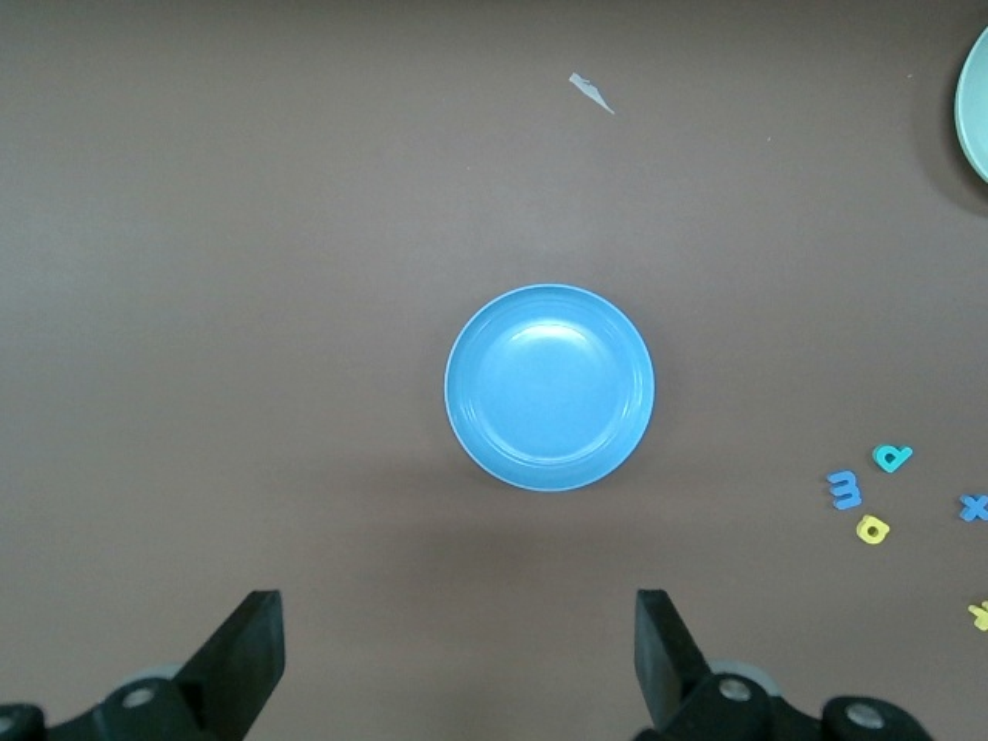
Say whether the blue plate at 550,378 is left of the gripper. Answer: nope
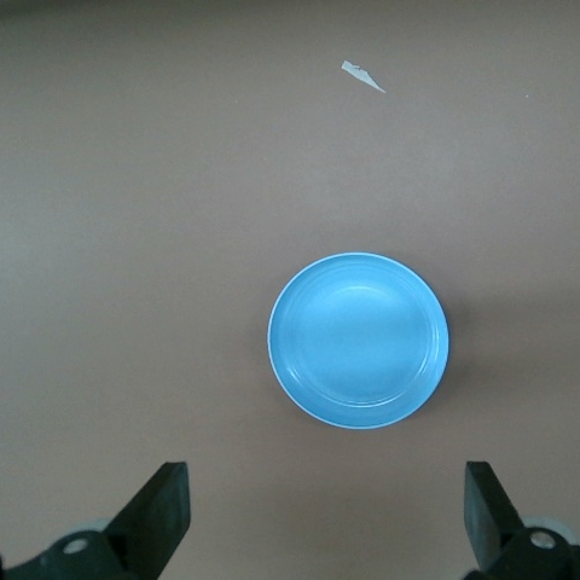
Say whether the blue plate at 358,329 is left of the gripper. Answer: nope
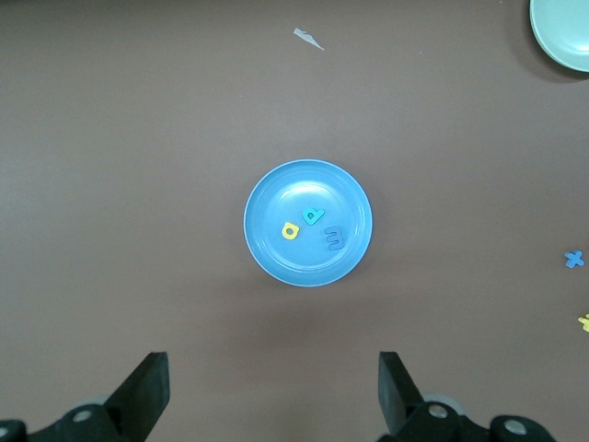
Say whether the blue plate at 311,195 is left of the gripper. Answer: nope
